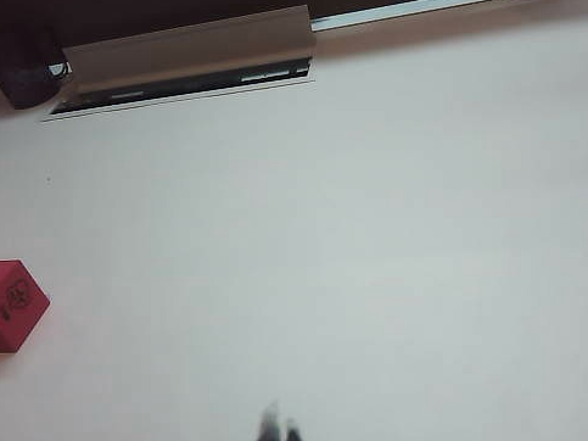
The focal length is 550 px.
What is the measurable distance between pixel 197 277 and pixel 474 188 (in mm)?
241

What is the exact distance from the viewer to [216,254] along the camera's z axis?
18.77 inches

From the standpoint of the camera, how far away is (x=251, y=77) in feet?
2.424

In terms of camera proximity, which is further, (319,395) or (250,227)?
(250,227)

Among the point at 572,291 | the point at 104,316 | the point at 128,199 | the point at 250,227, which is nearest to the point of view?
the point at 572,291

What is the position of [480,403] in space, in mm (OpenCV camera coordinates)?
(107, 106, 312)

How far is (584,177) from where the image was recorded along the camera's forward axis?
0.435 meters

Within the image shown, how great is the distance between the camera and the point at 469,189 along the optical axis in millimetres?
458

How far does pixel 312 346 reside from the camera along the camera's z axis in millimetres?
374

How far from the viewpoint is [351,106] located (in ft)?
2.020

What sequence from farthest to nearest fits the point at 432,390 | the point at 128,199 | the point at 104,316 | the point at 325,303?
the point at 128,199
the point at 104,316
the point at 325,303
the point at 432,390

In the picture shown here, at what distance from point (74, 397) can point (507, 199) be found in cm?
35.4

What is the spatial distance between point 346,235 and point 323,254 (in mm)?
26

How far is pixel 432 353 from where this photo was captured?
0.346 meters

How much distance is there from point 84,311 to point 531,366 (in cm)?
34.0

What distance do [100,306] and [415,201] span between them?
0.897 ft

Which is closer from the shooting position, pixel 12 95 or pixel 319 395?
pixel 319 395

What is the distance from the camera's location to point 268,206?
1.673 feet

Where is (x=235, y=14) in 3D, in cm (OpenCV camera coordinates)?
(-8.1, -28.8, 78.6)

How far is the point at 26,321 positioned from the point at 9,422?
0.286ft

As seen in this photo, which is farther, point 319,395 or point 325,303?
point 325,303

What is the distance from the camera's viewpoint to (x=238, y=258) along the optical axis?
1.522ft

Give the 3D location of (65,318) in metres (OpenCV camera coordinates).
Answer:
(-0.183, 0.079, 0.461)
